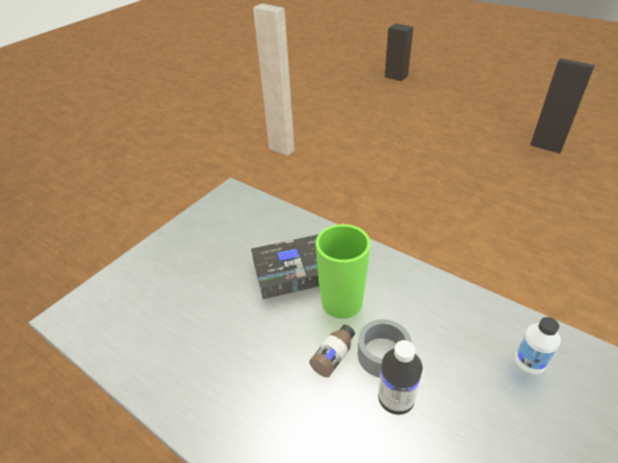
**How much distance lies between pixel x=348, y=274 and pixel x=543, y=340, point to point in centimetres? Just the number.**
34.8

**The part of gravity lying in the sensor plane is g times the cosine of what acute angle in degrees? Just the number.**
42

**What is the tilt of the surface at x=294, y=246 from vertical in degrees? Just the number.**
90

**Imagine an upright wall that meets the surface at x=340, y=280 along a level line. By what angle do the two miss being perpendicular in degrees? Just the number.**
88

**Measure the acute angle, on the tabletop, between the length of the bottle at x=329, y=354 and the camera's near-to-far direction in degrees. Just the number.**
37

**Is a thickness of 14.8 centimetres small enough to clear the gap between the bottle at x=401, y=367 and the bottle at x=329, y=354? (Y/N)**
N.

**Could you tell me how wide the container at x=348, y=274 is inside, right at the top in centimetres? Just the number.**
9.1

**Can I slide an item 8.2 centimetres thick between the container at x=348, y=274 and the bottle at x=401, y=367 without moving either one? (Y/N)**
Y.

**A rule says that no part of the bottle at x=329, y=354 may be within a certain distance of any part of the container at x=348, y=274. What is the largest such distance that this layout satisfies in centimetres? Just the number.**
3.5

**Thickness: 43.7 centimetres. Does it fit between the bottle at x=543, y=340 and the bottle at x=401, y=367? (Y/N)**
N.

